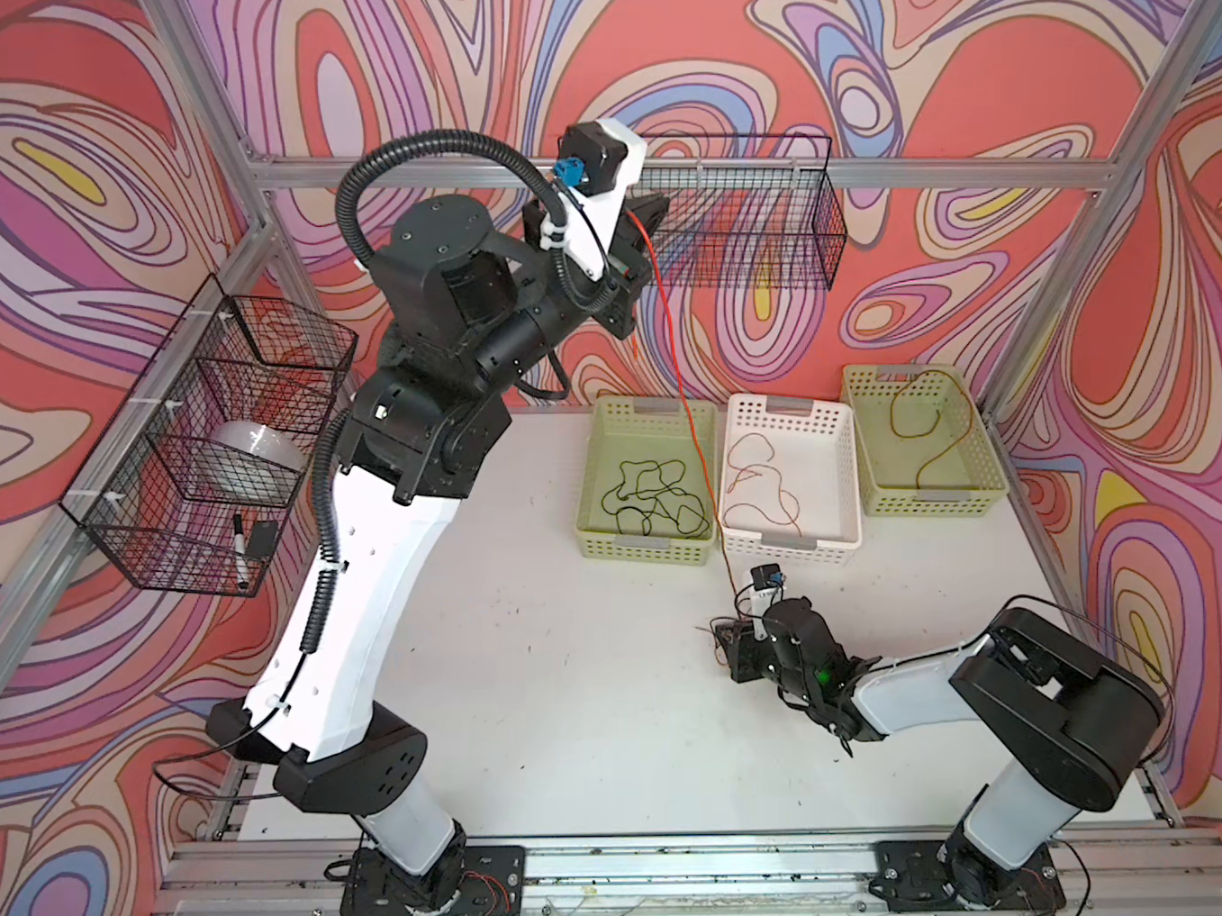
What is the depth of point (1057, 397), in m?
1.095
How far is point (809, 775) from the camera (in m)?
0.824
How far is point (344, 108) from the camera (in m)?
0.874
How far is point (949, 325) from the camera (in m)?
1.170
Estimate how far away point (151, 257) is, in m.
0.754
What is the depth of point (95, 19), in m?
0.681
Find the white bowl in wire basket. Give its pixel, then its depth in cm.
(268, 448), 74.5 cm
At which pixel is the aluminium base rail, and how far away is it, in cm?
(798, 883), 75.8 cm
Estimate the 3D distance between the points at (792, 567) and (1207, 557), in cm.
50.1
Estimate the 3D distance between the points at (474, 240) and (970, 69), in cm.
81.2
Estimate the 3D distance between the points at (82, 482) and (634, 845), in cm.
69.8
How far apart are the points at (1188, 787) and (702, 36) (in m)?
1.128
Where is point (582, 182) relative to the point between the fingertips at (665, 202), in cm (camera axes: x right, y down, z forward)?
-5.2, 3.8, -12.0
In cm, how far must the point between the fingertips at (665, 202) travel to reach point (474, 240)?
20.2
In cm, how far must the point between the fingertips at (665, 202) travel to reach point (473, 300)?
20.4
